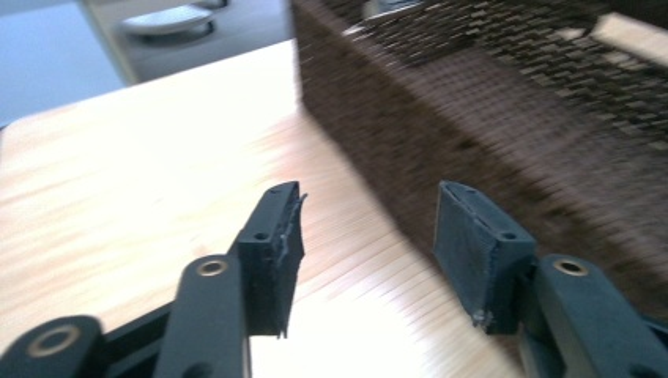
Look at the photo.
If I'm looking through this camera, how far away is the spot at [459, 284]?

88 mm from the camera.

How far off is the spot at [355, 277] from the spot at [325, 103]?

That's roughly 162 mm.

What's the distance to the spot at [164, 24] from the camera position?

It's about 1650 mm away.

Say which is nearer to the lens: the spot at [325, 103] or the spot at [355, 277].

The spot at [355, 277], I think.

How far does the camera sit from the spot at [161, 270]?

About 252 mm.

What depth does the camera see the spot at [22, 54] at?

The spot at [22, 54] sits about 1147 mm away.

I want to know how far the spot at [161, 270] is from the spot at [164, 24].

Roughly 1784 mm.

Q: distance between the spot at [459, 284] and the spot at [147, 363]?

roughly 71 mm

